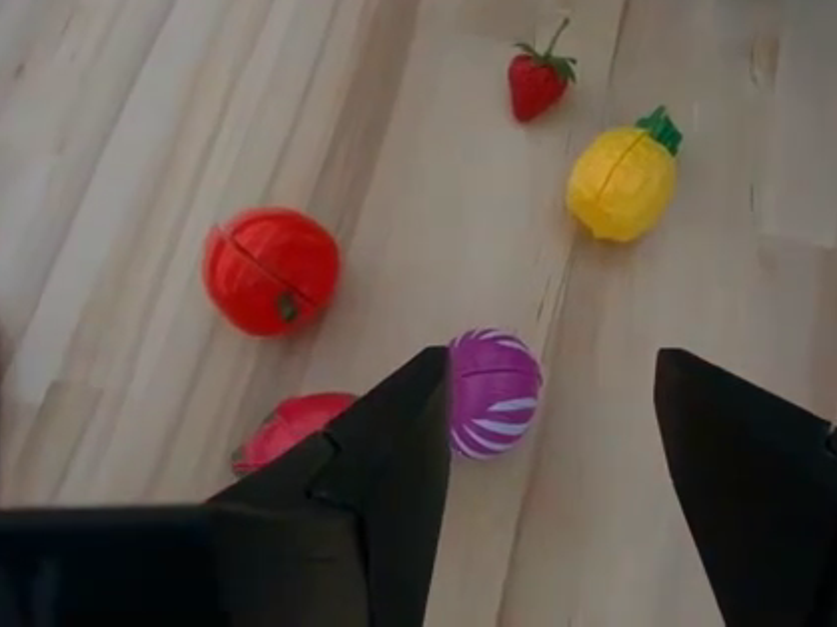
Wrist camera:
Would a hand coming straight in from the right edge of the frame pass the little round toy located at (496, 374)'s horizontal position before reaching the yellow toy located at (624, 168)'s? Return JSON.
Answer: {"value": "no"}
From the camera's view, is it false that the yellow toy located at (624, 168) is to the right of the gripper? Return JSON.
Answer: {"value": "no"}
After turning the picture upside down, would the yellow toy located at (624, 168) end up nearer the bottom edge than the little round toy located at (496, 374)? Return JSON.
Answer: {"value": "yes"}
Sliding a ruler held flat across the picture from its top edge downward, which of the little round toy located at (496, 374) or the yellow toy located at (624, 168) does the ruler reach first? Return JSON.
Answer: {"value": "the yellow toy"}
